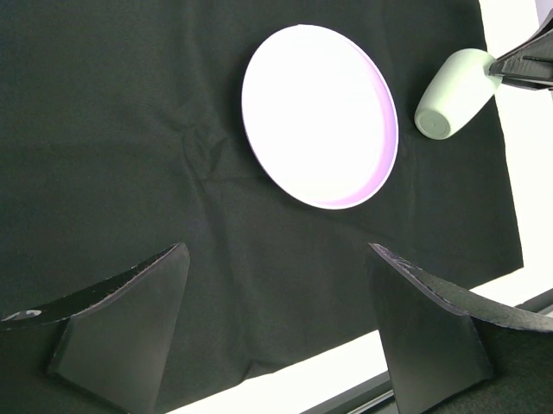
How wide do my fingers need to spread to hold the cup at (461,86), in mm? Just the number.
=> 70
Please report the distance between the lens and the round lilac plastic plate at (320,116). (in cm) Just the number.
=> 37.9
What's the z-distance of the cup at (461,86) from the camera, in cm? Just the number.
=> 41.7
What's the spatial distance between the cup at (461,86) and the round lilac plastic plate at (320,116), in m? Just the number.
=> 0.191
